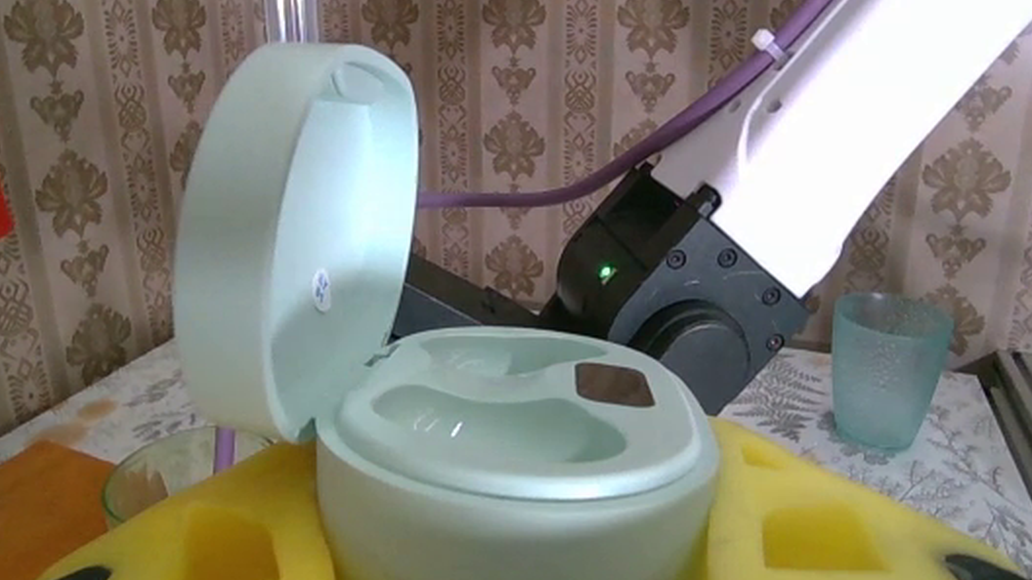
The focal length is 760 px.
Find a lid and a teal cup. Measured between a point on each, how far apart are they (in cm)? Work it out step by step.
Lid: at (300, 245), depth ≈ 7.5 cm
Teal cup: at (892, 368), depth ≈ 51.3 cm
Offset in the image plane ≈ 30.1 cm
Depth offset = 51.3 - 7.5 = 43.8 cm
Total distance = sqrt(offset in the image plane^2 + depth offset^2) = sqrt(30.1^2 + 43.8^2) = 53.1 cm
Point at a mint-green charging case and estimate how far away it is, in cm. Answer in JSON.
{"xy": [505, 479], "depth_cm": 5.8}
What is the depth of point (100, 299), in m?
0.66
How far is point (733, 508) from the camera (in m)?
0.07
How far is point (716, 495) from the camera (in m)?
0.07
